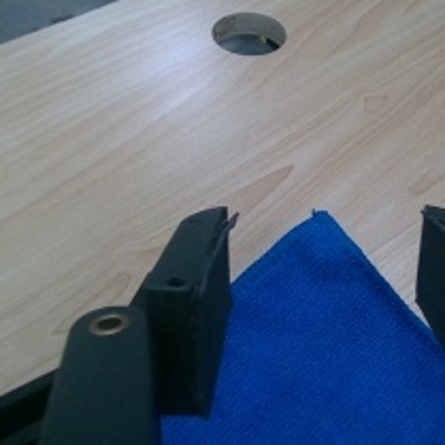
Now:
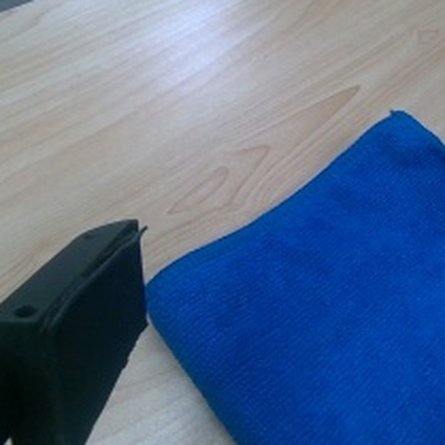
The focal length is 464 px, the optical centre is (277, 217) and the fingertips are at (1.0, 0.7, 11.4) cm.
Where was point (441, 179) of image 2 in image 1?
[365, 297]
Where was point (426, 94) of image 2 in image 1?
[367, 175]
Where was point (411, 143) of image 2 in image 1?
[331, 254]
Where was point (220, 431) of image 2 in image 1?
out of view
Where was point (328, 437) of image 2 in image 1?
out of view
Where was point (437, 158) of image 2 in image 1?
[360, 273]
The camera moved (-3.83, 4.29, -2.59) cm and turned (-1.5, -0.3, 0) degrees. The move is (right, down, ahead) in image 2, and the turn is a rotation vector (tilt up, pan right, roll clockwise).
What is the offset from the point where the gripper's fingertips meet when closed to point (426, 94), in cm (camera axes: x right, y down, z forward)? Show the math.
Same point in image 1: (367, 175)
Lens distortion: small
Without the rotation = (367, 175) rotated by (1.5, 0.3, 0) degrees = (370, 163)
Parallax in y = 163 − 94 = 69 px
Pixels from centre = 163 − 217 = -54 px
Depth = (focal length × move down − pixels from centre × move ahead) ÷ parallax = (464 × 4.29 − (-54) × (-2.59)) ÷ 69 = (1990.56 − 139.86) ÷ 69 = 1850.7 ÷ 69 = 26.8 cm
Right of the camera = (x − centre x) × depth ÷ focal length = (426 − 277) × 26.8 ÷ 464 = 8.6 cm
Down from the camera = (y − centre y) × depth ÷ focal length = (94 − 217) × 26.8 ÷ 464 = -7.1 cm
From the fingertips = (right, down, depth) − fingertips = (8.6, -7.1, 26.8) − (1.0, 0.7, 11.4) = (7.6, -7.8, 15.4) cm
Between the fingers? no
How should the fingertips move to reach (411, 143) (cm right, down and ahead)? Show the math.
Same point in image 1: (331, 254)
Lens distortion: small
Without the rotation = (331, 254) rotated by (1.5, 0.3, 0) degrees = (333, 242)
Parallax in y = 242 − 143 = 99 px
Pixels from centre = 242 − 217 = 25 px
Depth = (focal length × move down − pixels from centre × move ahead) ÷ parallax = (464 × 4.29 − 25 × (-2.59)) ÷ 99 = (1990.56 − (-64.75)) ÷ 99 = 2055.31 ÷ 99 = 20.8 cm
Right of the camera = (x − centre x) × depth ÷ focal length = (411 − 277) × 20.8 ÷ 464 = 6.0 cm
Down from the camera = (y − centre y) × depth ÷ focal length = (143 − 217) × 20.8 ÷ 464 = -3.3 cm
From the fingertips = (right, down, depth) − fingertips = (6.0, -3.3, 20.8) − (1.0, 0.7, 11.4) = (5.0, -4.0, 9.4) cm
Between the fingers? no
